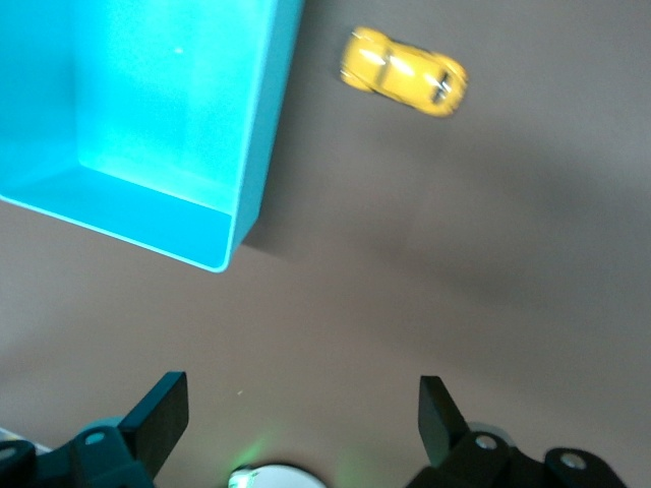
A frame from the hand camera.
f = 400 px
the spot at (597, 226) range from camera: 15 inches
the spot at (468, 447) range from camera: 4 inches
the spot at (92, 417) range from camera: 26 inches
